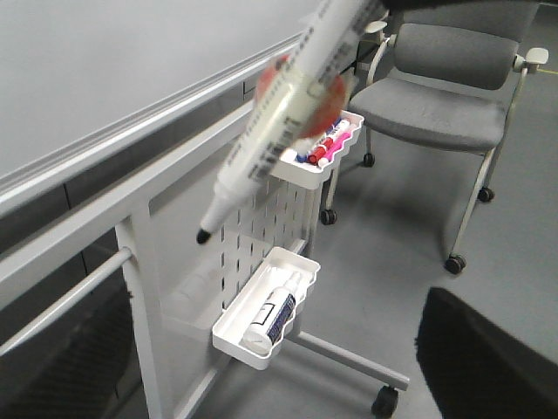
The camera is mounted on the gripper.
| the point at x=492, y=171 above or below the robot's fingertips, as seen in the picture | above |
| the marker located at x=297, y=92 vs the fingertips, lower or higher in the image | higher |
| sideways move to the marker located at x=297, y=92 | right: 0.6 centimeters |
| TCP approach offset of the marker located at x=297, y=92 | 3.2 centimeters |
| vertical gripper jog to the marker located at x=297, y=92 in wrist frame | up: 5.5 centimeters |
